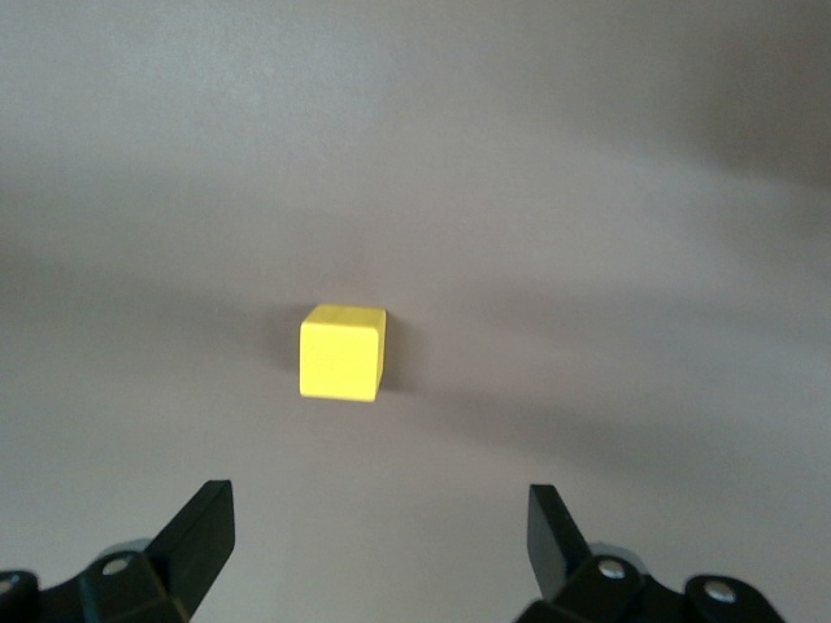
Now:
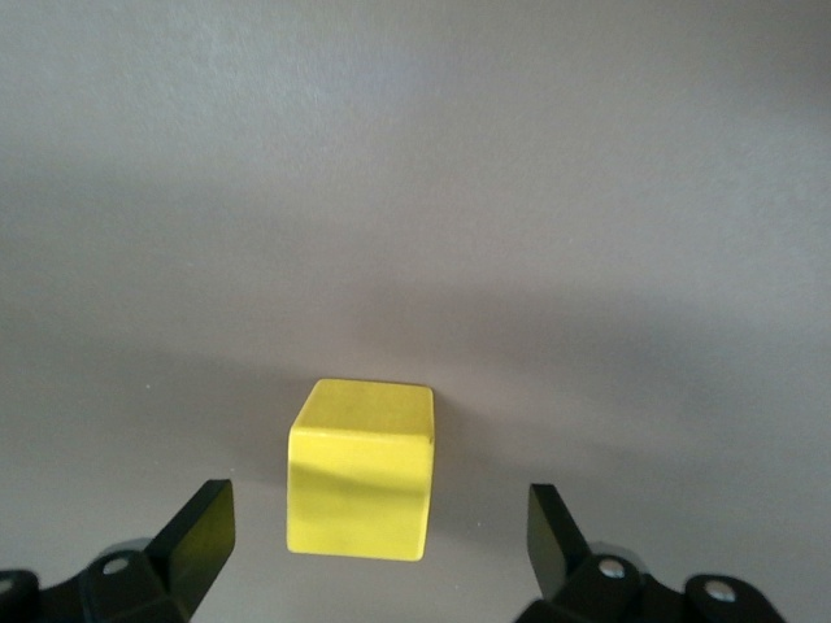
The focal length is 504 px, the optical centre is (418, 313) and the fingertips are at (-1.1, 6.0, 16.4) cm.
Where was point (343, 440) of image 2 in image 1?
[332, 328]
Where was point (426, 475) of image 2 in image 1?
[378, 348]
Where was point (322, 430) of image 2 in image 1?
[320, 323]
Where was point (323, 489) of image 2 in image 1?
[321, 357]
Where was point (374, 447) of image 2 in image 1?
[348, 333]
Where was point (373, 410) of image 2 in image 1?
[349, 316]
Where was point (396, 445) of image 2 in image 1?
[361, 332]
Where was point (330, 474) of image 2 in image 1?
[324, 348]
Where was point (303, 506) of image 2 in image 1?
[309, 368]
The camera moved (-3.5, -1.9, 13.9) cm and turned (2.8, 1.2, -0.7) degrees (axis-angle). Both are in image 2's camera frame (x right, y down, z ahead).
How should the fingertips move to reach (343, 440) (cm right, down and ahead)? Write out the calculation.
Same point in image 1: (332, 328)
Lens distortion: small
Without the rotation = (332, 328) rotated by (-2.8, -1.2, 0.7) degrees = (321, 352)
Parallax in y = 352 - 440 = -88 px
Pixels from centre = 352 - 313 = 39 px
Depth = (focal length × move down - pixels from centre × move ahead) / parallax = (504 × (-1.9) - 39 × 13.9) / (-88) = (-957.6 - 542.1) / (-88) = -1499.7 / (-88) = 17.0 cm
Right of the camera = (x - centre x) × depth / focal length = (343 - 418) × 17.0 / 504 = -2.5 cm
Down from the camera = (y - centre y) × depth / focal length = (440 - 313) × 17.0 / 504 = 4.3 cm
From the fingertips = (right, down, depth) - fingertips = (-2.5, 4.3, 17.0) - (-1.1, 6.0, 16.4) = (-1.4, -1.7, 0.6) cm
Between the fingers? maybe
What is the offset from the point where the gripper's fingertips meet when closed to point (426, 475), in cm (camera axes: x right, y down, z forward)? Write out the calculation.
Same point in image 1: (378, 348)
Lens distortion: small
Without the rotation = (378, 348) rotated by (-2.8, -1.2, 0.7) degrees = (367, 372)
Parallax in y = 372 - 475 = -103 px
Pixels from centre = 372 - 313 = 59 px
Depth = (focal length × move down - pixels from centre × move ahead) / parallax = (504 × (-1.9) - 59 × 13.9) / (-103) = (-957.6 - 820.1) / (-103) = -1777.7 / (-103) = 17.3 cm
Right of the camera = (x - centre x) × depth / focal length = (426 - 418) × 17.3 / 504 = 0.3 cm
Down from the camera = (y - centre y) × depth / focal length = (475 - 313) × 17.3 / 504 = 5.6 cm
From the fingertips = (right, down, depth) - fingertips = (0.3, 5.6, 17.3) - (-1.1, 6.0, 16.4) = (1.4, -0.4, 0.9) cm
Between the fingers? maybe
